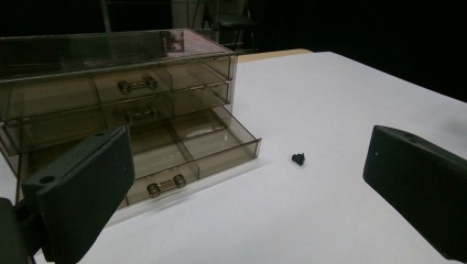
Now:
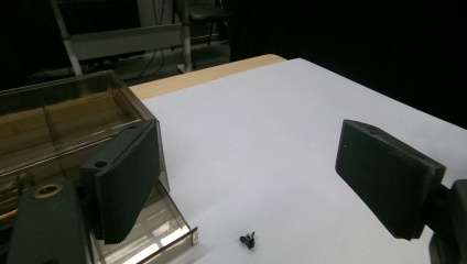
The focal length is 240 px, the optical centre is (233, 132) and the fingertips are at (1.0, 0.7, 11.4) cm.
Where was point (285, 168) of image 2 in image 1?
[323, 121]
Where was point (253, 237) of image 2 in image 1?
[303, 156]
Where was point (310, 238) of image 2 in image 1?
[349, 164]
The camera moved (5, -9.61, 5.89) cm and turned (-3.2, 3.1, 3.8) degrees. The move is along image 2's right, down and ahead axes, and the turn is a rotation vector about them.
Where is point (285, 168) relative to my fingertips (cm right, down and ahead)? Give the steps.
Same point in image 1: (323, 121)
Lens distortion: small
Corrected for the turn = (323, 121) rotated by (3.2, -3.1, -3.8) degrees = (308, 102)
Parallax in y = 102 − 168 = -66 px
Pixels from centre = 102 − 132 = -30 px
Depth = (focal length × move down − pixels from centre × move ahead) ÷ parallax = (240 × (-9.61) − (-30) × 5.89) ÷ (-66) = (-2306.4 − (-176.7)) ÷ (-66) = -2129.7 ÷ (-66) = 32.3 cm
Right of the camera = (x − centre x) × depth ÷ focal length = (285 − 233) × 32.3 ÷ 240 = 7.0 cm
Down from the camera = (y − centre y) × depth ÷ focal length = (168 − 132) × 32.3 ÷ 240 = 4.8 cm
Offset = (right, down, depth) − fingertips = (7.0, 4.8, 32.3) − (1.0, 0.7, 11.4) = (6.0, 4.1, 20.9) cm
Between the fingers? no
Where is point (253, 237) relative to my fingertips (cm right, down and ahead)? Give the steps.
Same point in image 1: (303, 156)
Lens distortion: small
Corrected for the turn = (303, 156) rotated by (3.2, -3.1, -3.8) degrees = (290, 138)
Parallax in y = 138 − 237 = -99 px
Pixels from centre = 138 − 132 = 6 px
Depth = (focal length × move down − pixels from centre × move ahead) ÷ parallax = (240 × (-9.61) − 6 × 5.89) ÷ (-99) = (-2306.4 − 35.34) ÷ (-99) = -2341.74 ÷ (-99) = 23.7 cm
Right of the camera = (x − centre x) × depth ÷ focal length = (253 − 233) × 23.7 ÷ 240 = 2.0 cm
Down from the camera = (y − centre y) × depth ÷ focal length = (237 − 132) × 23.7 ÷ 240 = 10.4 cm
Offset = (right, down, depth) − fingertips = (2.0, 10.4, 23.7) − (1.0, 0.7, 11.4) = (1.0, 9.7, 12.3) cm
Between the fingers? no
